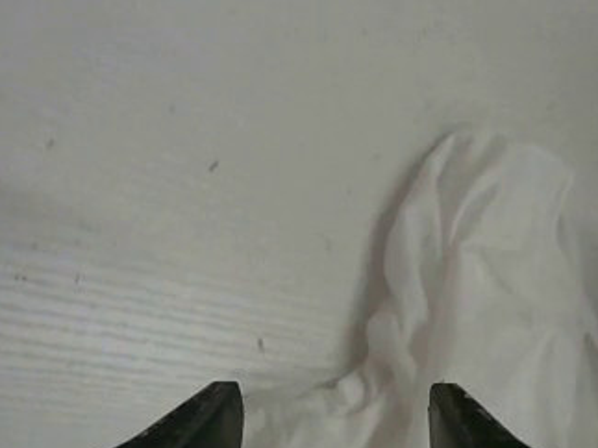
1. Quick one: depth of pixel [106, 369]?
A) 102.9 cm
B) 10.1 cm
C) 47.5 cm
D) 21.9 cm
D) 21.9 cm
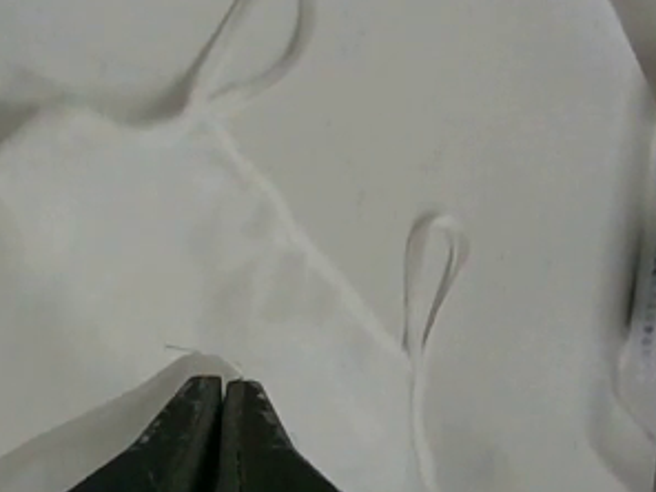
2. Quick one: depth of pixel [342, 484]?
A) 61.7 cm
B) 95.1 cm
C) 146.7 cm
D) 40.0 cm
D) 40.0 cm
